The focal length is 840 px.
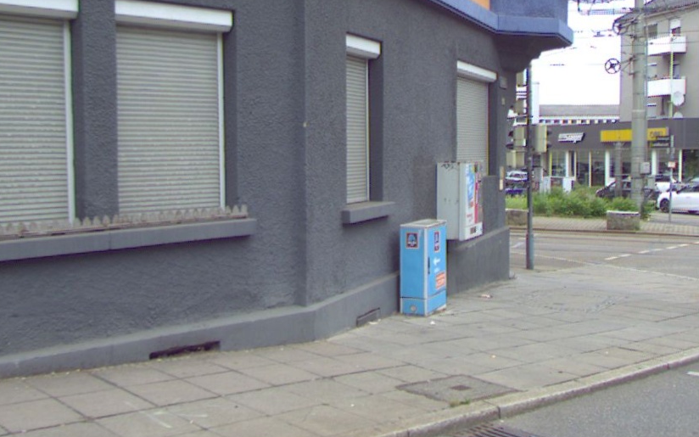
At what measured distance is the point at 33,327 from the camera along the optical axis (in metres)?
6.05

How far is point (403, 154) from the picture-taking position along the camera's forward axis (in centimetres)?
1029

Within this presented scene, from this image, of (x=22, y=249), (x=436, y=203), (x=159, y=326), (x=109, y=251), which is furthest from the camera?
(x=436, y=203)

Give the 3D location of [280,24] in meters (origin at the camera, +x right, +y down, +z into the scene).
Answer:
(-0.64, -1.70, 7.60)

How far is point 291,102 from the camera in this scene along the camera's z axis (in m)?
7.79

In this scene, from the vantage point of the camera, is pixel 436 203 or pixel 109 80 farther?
pixel 436 203

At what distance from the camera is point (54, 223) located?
6.33 meters

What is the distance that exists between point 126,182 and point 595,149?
69.1 m

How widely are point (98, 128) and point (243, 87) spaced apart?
1.49m

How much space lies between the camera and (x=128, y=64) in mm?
6743

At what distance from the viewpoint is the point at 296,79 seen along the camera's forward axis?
7.79 metres

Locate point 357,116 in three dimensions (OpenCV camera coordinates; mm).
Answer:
(76, -1084, 9357)

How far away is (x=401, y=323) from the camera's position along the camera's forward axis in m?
9.11

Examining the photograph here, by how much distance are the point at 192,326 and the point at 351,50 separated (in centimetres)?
345

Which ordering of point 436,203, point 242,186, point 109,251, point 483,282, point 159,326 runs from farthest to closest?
point 483,282 → point 436,203 → point 242,186 → point 159,326 → point 109,251

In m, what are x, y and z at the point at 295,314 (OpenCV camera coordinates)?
(-0.50, 0.85, 7.72)

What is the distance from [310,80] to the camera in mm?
7823

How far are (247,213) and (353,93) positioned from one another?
8.19 feet

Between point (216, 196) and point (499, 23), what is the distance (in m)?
8.01

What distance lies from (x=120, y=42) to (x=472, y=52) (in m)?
7.36

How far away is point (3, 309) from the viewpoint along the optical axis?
5854 millimetres

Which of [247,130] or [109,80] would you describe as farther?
[247,130]

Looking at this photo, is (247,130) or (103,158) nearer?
(103,158)
